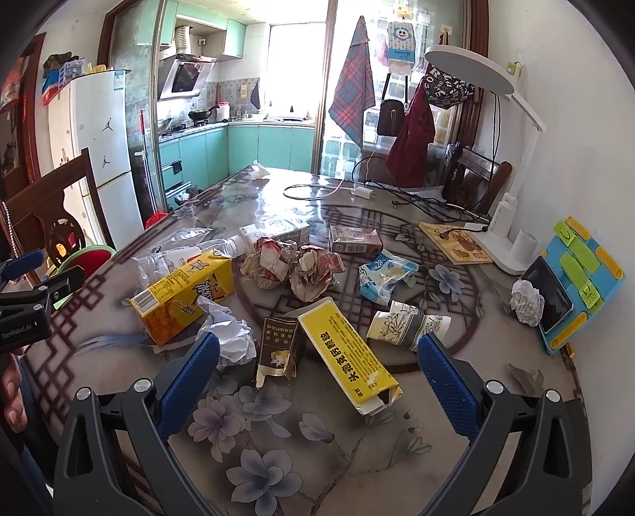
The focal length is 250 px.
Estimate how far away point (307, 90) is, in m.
2.476
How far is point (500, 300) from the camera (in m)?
0.353
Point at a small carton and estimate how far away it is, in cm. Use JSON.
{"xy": [283, 230], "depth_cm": 38.7}
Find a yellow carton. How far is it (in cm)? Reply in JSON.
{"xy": [166, 307], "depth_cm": 22.2}
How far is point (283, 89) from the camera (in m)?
2.525
